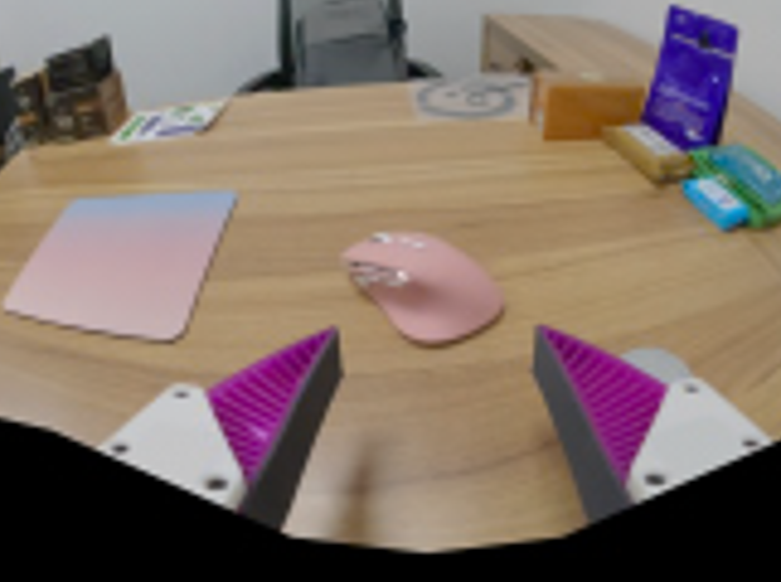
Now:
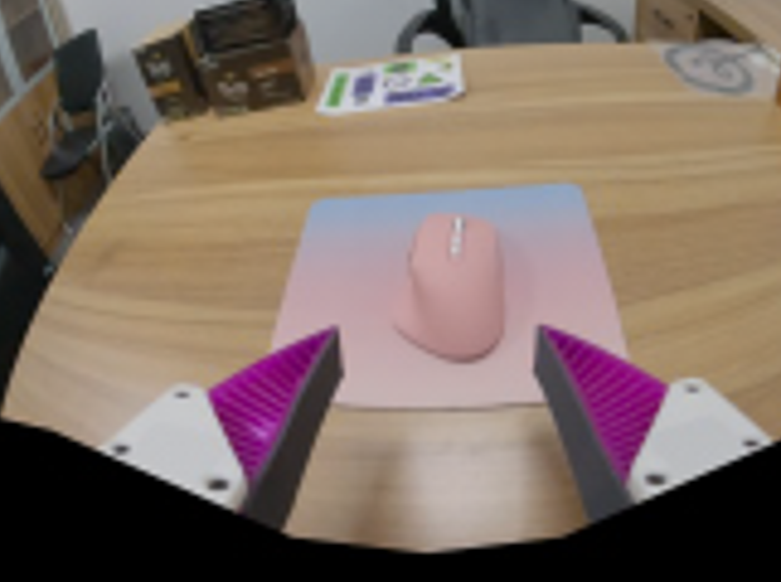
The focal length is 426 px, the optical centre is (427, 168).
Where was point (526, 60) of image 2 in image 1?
[281, 102]
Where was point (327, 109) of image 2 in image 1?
[117, 140]
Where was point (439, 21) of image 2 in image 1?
[280, 79]
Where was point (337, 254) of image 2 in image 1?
[68, 231]
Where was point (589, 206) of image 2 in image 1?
[237, 207]
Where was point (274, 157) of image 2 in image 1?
[71, 172]
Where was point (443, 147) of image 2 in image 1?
[168, 166]
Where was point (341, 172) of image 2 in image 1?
[100, 182]
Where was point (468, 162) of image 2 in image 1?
[176, 176]
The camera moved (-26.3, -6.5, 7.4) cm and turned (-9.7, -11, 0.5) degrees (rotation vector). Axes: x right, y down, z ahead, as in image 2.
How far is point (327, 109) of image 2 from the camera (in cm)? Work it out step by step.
Same point in image 1: (117, 140)
Lens distortion: too large to triangulate
Estimated depth: about 56.5 cm
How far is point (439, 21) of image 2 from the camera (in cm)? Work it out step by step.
Same point in image 1: (280, 79)
Lens distortion: too large to triangulate
Estimated depth: about 125.6 cm
